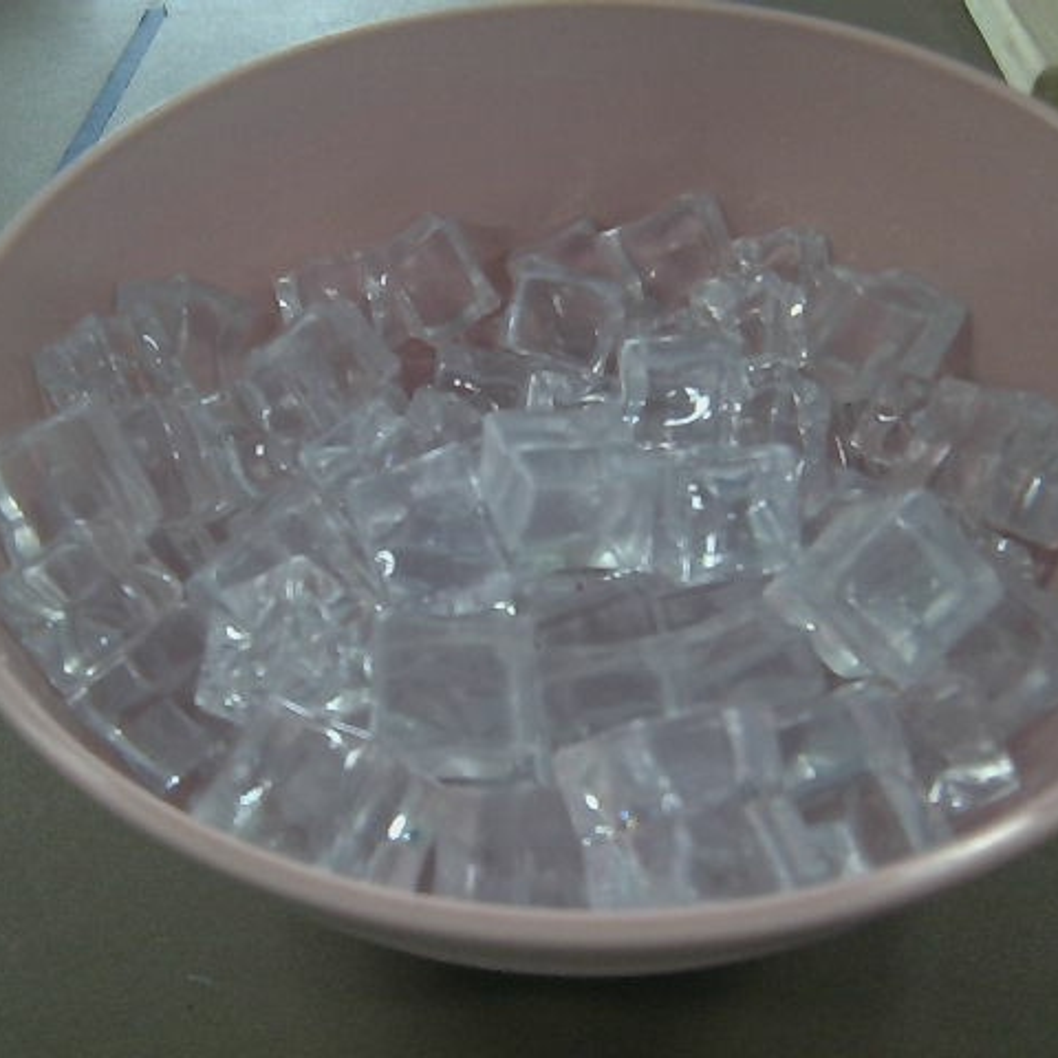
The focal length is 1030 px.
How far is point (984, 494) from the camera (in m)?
0.182
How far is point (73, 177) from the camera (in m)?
0.200
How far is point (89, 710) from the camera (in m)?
0.141
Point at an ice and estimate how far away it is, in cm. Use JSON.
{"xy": [452, 677], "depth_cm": 14.8}
